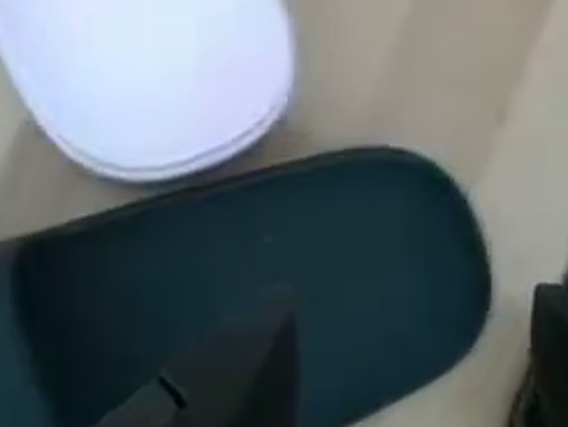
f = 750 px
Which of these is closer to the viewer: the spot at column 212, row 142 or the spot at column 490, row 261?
the spot at column 212, row 142
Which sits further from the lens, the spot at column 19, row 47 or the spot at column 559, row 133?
the spot at column 559, row 133
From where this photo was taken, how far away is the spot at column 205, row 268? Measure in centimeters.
20.9 cm
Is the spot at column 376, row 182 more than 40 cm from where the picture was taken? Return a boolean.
false
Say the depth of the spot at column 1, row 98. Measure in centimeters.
22.4 cm
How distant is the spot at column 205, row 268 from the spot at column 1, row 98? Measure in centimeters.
7.9 cm
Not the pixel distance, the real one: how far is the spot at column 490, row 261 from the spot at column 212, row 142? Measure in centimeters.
10.5 cm
